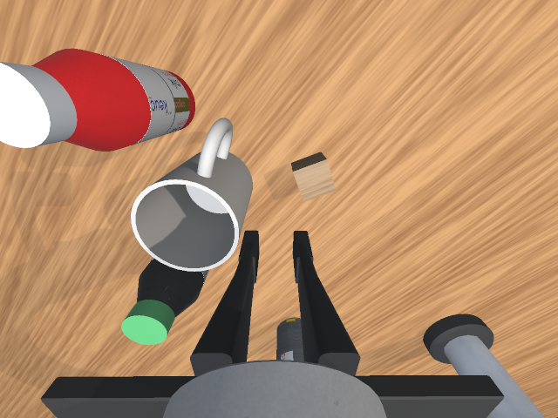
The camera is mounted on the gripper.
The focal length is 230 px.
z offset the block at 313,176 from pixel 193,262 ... 2.9cm
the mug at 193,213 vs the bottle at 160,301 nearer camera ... the bottle
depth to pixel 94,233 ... 27.1cm
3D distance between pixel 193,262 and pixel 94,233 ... 17.8cm
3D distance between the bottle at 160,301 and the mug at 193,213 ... 9.4cm
